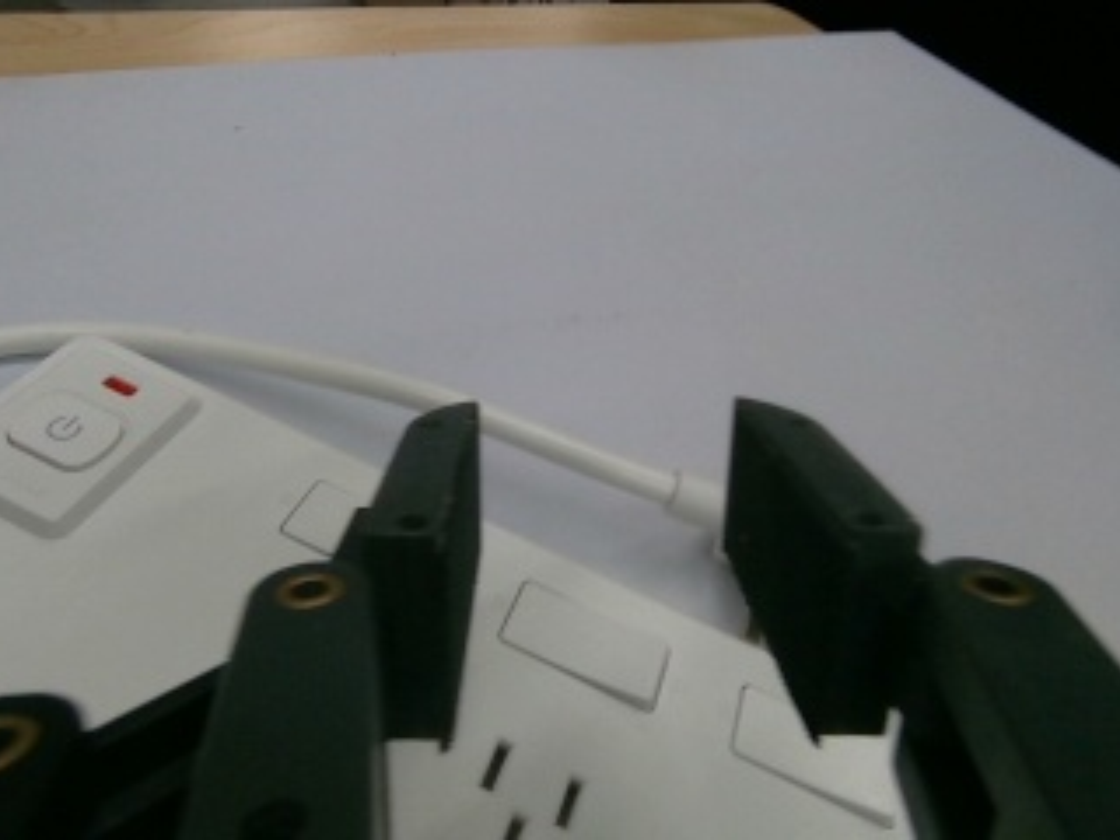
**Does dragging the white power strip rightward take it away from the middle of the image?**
no

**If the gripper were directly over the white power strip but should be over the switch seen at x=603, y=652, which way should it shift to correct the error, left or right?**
right

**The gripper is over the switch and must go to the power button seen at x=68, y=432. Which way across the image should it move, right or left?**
left

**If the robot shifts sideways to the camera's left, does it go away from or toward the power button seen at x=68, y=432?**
toward

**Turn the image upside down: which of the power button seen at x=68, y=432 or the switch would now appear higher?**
the switch

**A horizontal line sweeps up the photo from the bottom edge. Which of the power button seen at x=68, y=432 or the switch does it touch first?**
the switch

